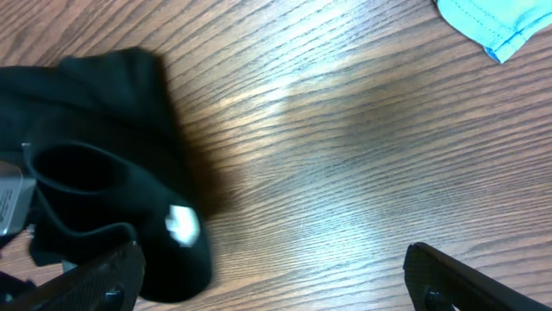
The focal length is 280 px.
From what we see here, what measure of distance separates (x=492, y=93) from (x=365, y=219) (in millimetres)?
120

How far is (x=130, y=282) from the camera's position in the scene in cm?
8.7

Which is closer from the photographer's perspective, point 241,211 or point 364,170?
point 364,170

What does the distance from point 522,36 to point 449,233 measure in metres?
0.136

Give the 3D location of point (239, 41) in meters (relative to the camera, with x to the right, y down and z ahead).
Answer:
(-0.024, -0.080, 0.199)

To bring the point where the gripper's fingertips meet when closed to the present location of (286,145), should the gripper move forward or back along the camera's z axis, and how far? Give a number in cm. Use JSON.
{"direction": "forward", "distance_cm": 12.1}

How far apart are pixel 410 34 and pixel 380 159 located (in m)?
0.084

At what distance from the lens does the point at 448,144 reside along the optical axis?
0.187 meters

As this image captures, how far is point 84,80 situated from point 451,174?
11.42 inches

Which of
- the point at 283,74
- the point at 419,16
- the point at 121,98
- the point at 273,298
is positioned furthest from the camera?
the point at 273,298

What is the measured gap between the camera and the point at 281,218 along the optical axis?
0.788 feet

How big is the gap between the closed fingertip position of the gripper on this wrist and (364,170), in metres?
0.134

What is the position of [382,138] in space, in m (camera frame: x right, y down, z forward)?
(0.077, -0.011, 0.196)

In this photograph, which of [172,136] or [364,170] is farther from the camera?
[172,136]

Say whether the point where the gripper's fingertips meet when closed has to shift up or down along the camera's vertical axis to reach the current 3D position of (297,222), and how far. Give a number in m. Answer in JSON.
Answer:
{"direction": "down", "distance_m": 0.023}

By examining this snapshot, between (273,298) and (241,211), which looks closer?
(241,211)

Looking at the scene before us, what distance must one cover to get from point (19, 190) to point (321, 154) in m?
0.211

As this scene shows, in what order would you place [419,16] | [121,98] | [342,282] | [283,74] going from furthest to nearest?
[342,282], [121,98], [283,74], [419,16]

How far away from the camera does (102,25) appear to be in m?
0.220

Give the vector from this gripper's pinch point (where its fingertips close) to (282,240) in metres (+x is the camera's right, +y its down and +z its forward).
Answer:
(0.008, 0.041, 0.153)

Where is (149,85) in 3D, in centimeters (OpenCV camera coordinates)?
(-9.7, -5.4, 21.9)

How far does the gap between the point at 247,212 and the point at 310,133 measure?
9.2 cm

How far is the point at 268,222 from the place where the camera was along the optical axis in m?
0.245

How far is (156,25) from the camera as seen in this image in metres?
0.209

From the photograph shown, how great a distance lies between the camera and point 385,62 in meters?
0.180

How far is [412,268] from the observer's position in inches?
3.54

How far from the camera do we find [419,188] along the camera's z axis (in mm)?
202
